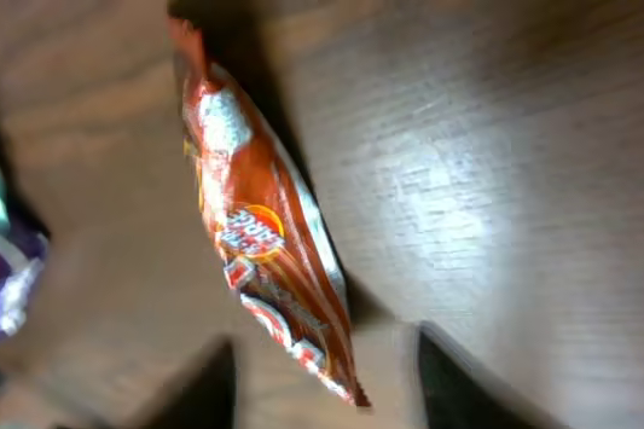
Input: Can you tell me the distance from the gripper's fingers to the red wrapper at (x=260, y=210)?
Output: Approximately 6.7cm.
